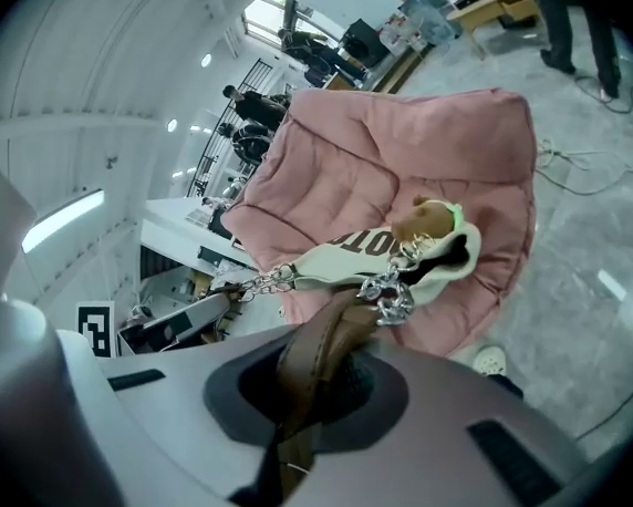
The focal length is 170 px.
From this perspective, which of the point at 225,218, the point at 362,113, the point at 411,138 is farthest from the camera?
the point at 225,218

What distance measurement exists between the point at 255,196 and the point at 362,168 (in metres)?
0.398

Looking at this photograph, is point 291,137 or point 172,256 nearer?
point 291,137

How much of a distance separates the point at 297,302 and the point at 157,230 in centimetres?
392.0

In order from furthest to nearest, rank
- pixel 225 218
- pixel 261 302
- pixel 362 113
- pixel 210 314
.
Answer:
pixel 261 302, pixel 225 218, pixel 362 113, pixel 210 314

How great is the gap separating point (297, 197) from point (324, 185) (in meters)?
0.109

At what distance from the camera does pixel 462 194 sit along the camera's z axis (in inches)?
11.44

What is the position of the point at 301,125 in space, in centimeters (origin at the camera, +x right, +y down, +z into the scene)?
(-5.3, -47.8, 52.8)

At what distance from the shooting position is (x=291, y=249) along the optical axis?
0.526 meters

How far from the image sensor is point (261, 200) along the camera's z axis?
58.4 cm

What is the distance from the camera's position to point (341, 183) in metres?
0.547

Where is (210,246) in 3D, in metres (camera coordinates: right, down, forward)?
(-1.972, -0.121, 2.801)

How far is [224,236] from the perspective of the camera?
294.3cm

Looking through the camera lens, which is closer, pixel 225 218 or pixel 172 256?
pixel 225 218

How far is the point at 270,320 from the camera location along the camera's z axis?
6.529 ft

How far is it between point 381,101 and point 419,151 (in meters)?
0.181

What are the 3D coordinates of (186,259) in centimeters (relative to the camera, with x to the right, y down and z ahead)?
(-277.7, 15.5, 303.1)

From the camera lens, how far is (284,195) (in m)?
0.574

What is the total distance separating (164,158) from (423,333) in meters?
6.169

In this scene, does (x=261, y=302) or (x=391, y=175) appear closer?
(x=391, y=175)

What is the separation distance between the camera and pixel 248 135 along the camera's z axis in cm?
147.9

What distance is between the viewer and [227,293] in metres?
0.187

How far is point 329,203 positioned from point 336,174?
0.345ft
